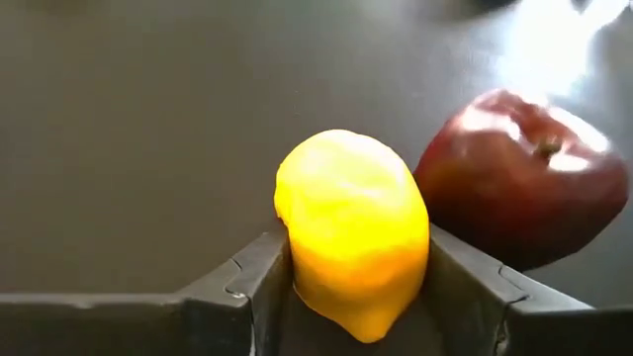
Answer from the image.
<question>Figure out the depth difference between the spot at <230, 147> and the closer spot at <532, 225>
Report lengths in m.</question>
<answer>0.062 metres</answer>
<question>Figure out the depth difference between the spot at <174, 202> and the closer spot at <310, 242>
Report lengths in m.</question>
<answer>0.050 metres</answer>
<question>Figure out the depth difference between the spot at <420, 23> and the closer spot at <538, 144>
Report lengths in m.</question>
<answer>0.168 metres</answer>
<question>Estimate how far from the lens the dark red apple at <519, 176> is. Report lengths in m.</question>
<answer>0.099 metres</answer>
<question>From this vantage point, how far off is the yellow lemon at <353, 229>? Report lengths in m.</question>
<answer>0.086 metres</answer>
